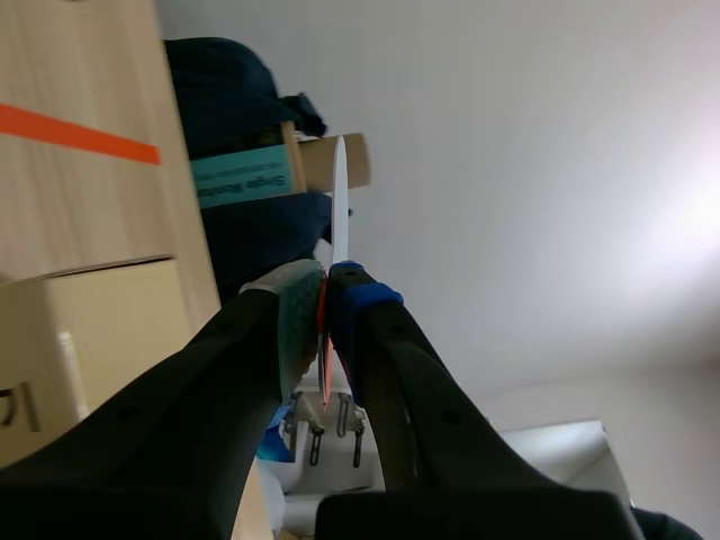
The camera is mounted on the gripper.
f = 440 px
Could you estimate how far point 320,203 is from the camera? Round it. 0.61 meters
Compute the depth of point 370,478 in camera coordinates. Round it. 2.26 meters
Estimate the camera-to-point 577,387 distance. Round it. 2.25 meters
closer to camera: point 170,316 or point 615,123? point 170,316
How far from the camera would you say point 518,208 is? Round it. 1.24 meters
